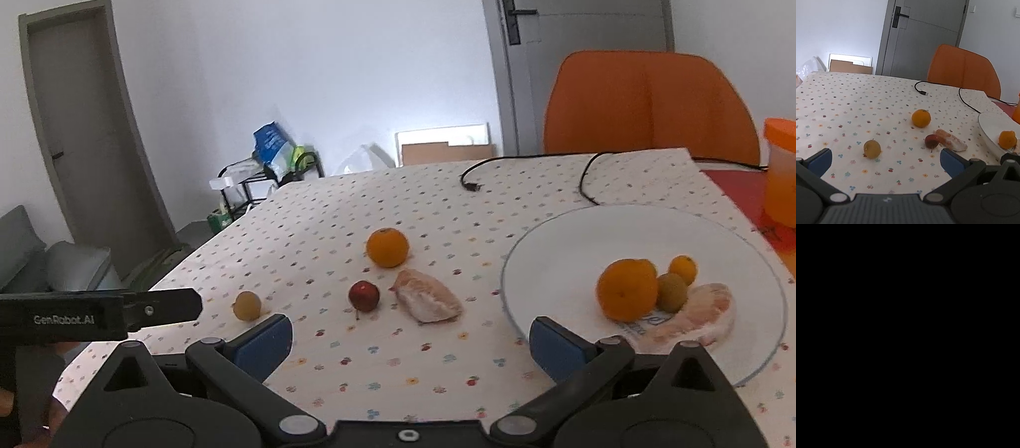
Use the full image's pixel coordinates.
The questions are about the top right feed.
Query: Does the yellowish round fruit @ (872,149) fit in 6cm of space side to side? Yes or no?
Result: Yes
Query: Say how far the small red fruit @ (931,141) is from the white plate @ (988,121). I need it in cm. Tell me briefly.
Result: approx 20.5cm
